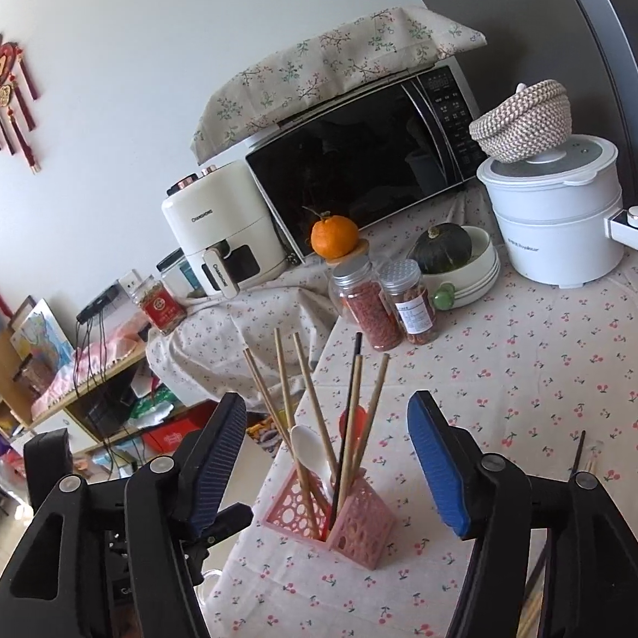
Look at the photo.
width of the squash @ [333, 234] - 3.1 inches
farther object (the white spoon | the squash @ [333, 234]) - the squash
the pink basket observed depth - 9.7 inches
